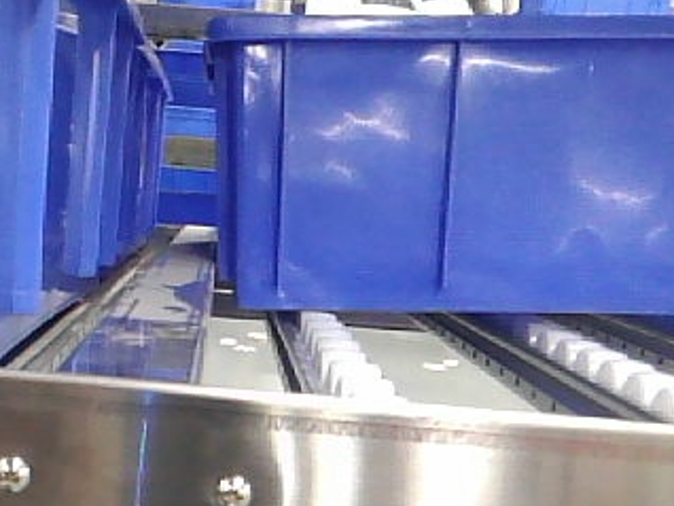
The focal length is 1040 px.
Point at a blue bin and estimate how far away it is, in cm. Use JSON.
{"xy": [494, 161], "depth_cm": 61.7}
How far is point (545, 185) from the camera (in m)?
0.620
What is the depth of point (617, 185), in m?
0.619
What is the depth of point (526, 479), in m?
0.260
